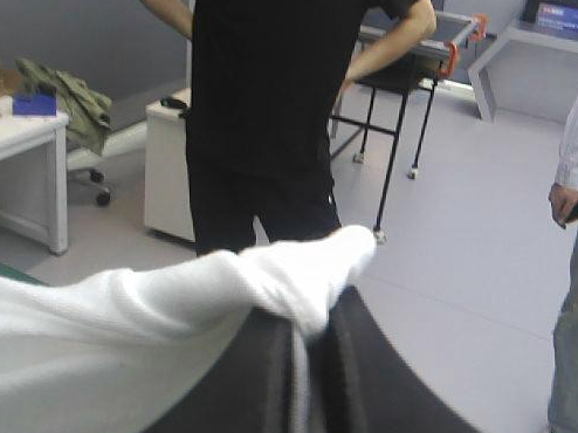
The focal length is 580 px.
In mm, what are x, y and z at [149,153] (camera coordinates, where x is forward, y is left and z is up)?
(2527, 610, 274)

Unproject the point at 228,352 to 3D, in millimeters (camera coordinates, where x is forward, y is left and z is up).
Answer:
(92, 9, -21)

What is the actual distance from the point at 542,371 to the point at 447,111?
2978 mm

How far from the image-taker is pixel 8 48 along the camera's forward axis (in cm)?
256.7

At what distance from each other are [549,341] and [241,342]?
2.45 meters

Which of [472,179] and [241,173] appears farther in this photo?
[472,179]

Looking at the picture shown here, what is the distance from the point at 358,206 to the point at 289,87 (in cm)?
183.3

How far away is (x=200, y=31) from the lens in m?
1.30

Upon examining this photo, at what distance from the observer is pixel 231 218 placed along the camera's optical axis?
4.937ft

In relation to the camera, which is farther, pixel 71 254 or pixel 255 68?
pixel 71 254

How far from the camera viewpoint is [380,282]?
2.48 metres

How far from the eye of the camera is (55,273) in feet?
7.65

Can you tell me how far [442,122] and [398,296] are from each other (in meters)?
2.42

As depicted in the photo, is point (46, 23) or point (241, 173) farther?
point (46, 23)

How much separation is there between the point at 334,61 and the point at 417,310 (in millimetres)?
1362

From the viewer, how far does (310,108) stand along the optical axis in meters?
1.32

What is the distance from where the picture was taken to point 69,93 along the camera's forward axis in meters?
2.56

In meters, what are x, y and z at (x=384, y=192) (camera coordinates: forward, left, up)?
(2.848, -0.472, 0.119)

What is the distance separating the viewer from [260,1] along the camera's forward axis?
118.2cm

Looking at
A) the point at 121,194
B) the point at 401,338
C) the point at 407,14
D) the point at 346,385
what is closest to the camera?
the point at 346,385

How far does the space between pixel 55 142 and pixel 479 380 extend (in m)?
1.80

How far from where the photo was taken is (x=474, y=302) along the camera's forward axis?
2.44 meters

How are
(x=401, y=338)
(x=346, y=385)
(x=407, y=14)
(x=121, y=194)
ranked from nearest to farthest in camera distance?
(x=346, y=385)
(x=407, y=14)
(x=401, y=338)
(x=121, y=194)
